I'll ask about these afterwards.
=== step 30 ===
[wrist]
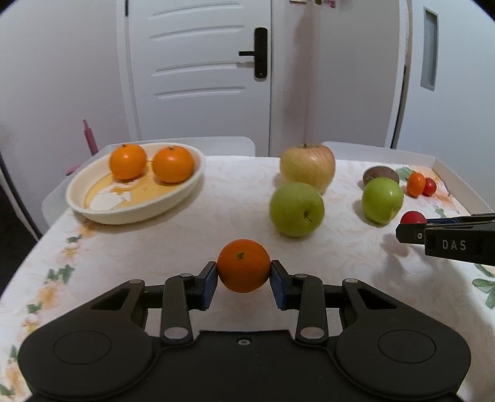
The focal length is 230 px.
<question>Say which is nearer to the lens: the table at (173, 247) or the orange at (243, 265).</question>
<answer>the orange</answer>
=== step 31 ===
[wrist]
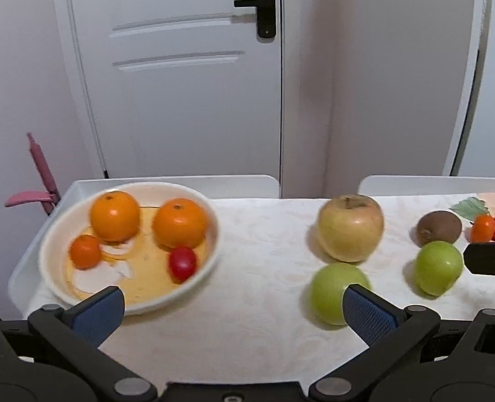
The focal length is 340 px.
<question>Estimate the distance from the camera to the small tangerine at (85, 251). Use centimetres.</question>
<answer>around 32.4 centimeters</answer>
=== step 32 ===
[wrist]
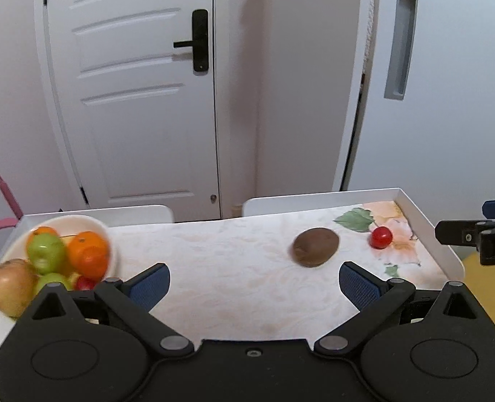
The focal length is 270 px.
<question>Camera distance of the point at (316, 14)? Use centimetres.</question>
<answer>around 44.8 centimeters</answer>
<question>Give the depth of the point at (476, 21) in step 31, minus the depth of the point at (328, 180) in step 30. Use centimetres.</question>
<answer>8.8 centimeters</answer>
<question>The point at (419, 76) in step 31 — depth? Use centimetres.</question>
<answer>around 55.3 centimeters</answer>
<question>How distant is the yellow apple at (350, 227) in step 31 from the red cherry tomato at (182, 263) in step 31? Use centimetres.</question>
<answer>around 16.5 centimeters</answer>
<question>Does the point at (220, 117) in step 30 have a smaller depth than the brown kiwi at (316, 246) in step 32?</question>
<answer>no</answer>
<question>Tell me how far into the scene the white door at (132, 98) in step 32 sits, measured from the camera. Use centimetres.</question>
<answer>around 107.3 centimeters</answer>
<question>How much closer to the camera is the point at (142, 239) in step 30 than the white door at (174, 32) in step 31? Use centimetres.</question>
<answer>87.2 centimeters</answer>
